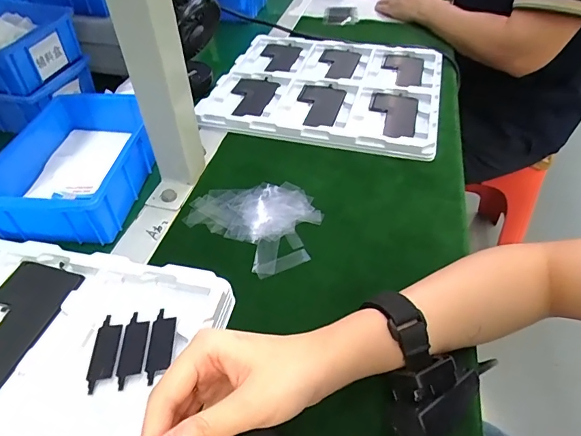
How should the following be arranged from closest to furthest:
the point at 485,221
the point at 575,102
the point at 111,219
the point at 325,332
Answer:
the point at 325,332, the point at 111,219, the point at 575,102, the point at 485,221

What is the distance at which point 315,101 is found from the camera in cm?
57.6

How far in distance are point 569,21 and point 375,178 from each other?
379 millimetres

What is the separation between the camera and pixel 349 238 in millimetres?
411

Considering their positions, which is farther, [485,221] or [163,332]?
[485,221]

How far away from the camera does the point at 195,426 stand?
0.656 ft

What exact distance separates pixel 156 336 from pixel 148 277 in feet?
0.189

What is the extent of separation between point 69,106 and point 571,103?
0.862 m

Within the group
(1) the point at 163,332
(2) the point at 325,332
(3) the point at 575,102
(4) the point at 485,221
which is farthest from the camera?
(4) the point at 485,221

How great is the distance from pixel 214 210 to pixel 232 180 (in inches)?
2.55

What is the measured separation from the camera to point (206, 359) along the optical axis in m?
0.225

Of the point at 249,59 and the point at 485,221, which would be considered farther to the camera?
the point at 485,221

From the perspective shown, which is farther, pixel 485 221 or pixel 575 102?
pixel 485 221

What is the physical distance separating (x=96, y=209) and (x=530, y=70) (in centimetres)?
65.0

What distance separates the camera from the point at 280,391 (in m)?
0.223

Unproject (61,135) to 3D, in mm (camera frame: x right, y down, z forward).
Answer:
(-284, -103, 510)

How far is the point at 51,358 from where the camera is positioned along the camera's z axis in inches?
11.71

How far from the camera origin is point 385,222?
0.418 m

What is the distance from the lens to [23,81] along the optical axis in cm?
49.8

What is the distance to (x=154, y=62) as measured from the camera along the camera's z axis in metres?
0.371

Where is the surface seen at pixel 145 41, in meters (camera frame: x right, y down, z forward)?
(-0.127, -0.154, 0.358)

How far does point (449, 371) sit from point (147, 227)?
31.1 centimetres

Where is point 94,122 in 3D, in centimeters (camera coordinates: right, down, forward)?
(-24.9, -12.1, 52.0)
